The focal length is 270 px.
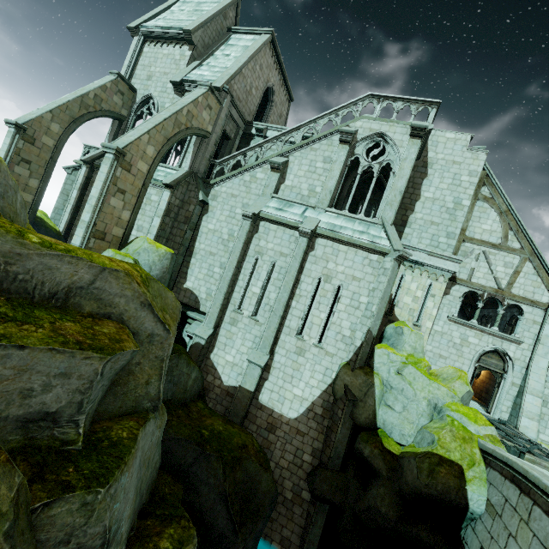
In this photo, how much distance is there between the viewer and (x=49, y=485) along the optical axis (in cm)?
379

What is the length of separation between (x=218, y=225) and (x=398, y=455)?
44.6ft

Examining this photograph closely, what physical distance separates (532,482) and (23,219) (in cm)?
1365

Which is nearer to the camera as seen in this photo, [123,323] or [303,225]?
[123,323]

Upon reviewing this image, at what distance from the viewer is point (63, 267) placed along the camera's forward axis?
226 inches

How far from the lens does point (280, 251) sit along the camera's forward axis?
13.8 meters

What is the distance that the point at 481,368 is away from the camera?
14.4 meters

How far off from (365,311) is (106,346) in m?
10.1

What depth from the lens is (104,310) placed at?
614 centimetres

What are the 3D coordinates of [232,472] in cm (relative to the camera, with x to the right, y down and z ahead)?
(-144, 672, 934)

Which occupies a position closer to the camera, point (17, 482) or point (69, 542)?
point (17, 482)

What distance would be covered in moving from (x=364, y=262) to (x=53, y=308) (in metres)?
11.2

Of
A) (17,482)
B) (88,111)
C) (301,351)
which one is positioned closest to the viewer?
(17,482)

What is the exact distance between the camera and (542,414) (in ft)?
43.4

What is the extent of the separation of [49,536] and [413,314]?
49.9ft

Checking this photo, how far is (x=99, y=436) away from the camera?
5.11 m

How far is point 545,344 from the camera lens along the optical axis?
13484mm

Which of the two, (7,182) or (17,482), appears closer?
(17,482)

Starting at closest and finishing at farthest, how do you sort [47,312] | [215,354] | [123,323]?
1. [47,312]
2. [123,323]
3. [215,354]

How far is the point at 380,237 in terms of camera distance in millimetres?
12617

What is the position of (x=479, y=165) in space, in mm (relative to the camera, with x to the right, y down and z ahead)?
(11203, -5964, 14969)

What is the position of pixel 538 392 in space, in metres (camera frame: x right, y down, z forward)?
(12.57, 5.62, 13.09)

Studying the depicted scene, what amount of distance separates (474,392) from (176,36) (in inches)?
1207
